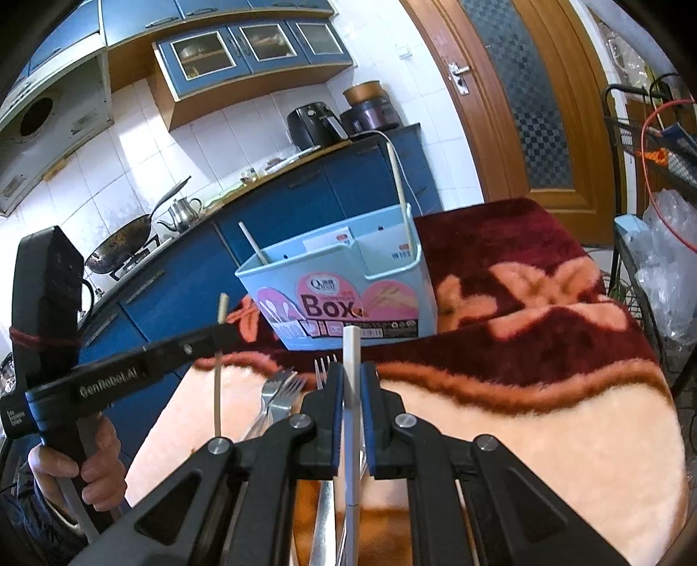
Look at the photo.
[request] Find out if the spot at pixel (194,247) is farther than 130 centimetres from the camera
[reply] no
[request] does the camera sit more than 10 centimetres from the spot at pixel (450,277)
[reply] yes
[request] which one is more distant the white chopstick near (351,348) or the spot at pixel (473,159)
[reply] the spot at pixel (473,159)
